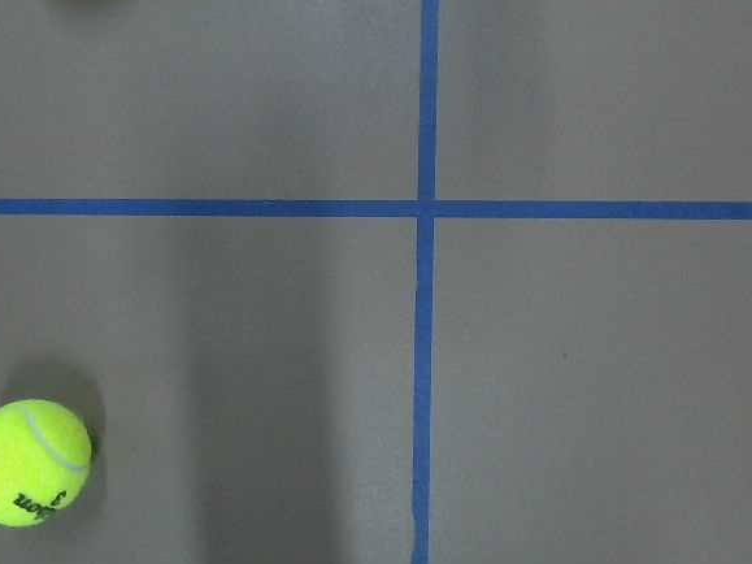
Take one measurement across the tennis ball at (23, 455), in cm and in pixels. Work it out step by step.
Real span ≈ 6.6 cm
Edge pixels: (23, 400), (23, 525)
Apparent span = 525 − 400 = 125 px
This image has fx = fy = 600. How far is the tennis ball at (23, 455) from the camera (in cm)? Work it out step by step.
Depth = focal length × real span ÷ apparent span = 600 × 6.6 ÷ 125 = 31.7 cm
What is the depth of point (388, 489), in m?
0.360
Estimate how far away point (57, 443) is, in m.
0.328
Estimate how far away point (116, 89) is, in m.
0.367
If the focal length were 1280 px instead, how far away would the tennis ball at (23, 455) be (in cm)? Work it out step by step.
Depth = focal length × real span ÷ apparent span = 1280 × 6.6 ÷ 125 = 67.6 cm
